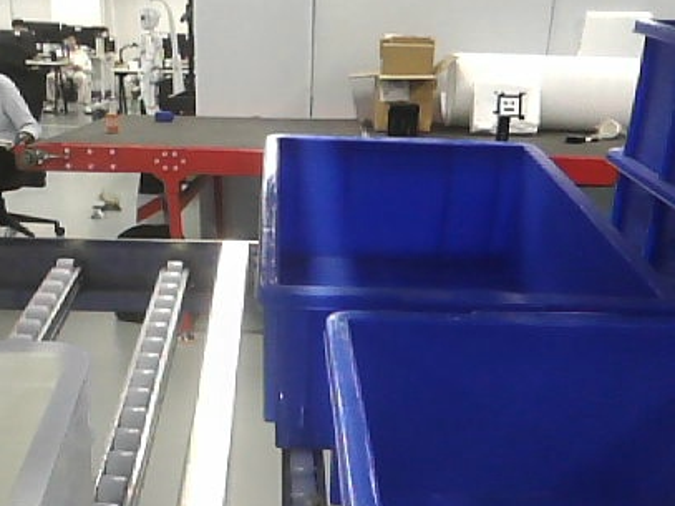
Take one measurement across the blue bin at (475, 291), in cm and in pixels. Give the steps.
Physical span ≈ 33.4 cm
Endpoints: (259, 291), (662, 291)
Span in the image = 662 - 259 = 403 px
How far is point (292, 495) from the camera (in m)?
0.692
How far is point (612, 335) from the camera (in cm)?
62.3
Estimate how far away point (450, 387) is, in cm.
64.2
